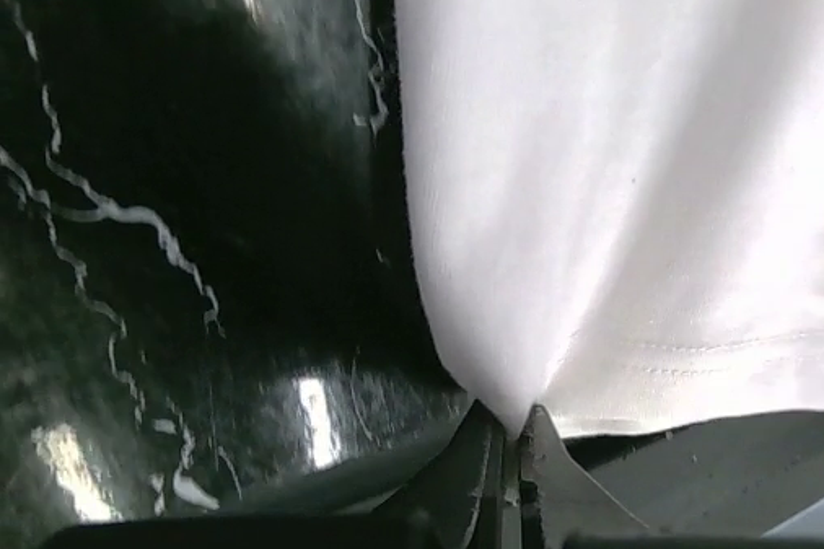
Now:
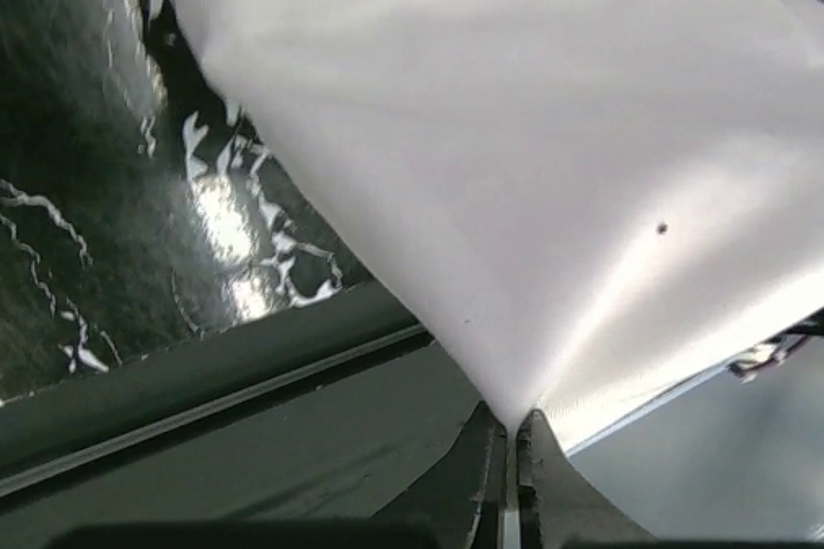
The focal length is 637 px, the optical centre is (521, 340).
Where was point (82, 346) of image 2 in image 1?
[181, 473]
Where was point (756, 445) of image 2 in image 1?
out of view
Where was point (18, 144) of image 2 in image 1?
[114, 92]
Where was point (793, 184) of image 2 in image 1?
out of view
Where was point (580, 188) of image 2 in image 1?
out of view
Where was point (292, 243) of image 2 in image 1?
hidden
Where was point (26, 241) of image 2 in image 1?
[105, 298]
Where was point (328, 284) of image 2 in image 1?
hidden
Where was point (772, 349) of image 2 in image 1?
out of view
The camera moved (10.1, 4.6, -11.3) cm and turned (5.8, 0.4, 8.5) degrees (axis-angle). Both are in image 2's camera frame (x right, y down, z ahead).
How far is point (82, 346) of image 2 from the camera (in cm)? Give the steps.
In image 1: (181, 473)
Lens distortion: small
Corrected for the turn = (181, 473) rotated by (-5.8, -0.4, -8.5) degrees = (194, 594)
Shift in y = 594 - 346 = 248 px
Pixels from centre = 594 - 340 = 254 px
Depth = (focal length * move down - pixels from centre * move ahead) / shift = (637 * 4.6 - 254 * (-11.3)) / 248 = (2930.2 - (-2870.2)) / 248 = 5800.4 / 248 = 23.4 cm
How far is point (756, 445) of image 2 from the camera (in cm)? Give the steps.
In image 1: out of view, so can't triangulate
Depth by eye ~ 61.2 cm
